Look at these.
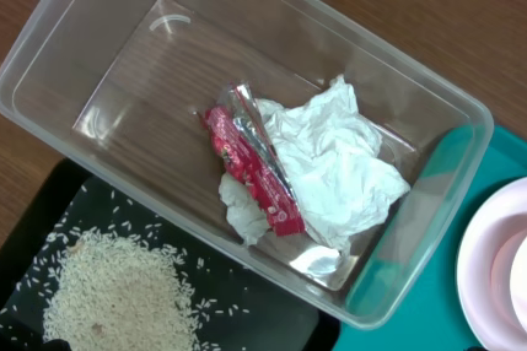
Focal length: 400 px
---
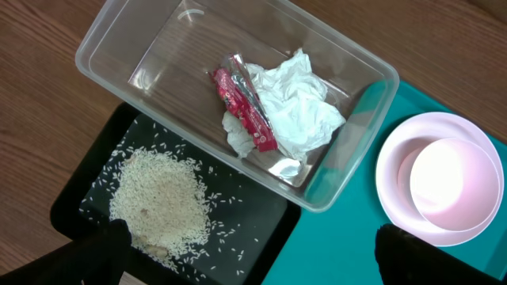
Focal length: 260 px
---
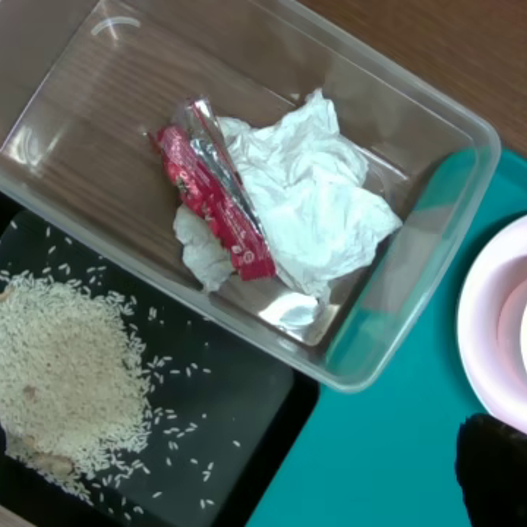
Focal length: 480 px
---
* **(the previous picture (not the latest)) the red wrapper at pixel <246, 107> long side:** 4.9 inches
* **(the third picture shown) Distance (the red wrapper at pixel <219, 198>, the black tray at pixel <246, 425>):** 6.8 inches
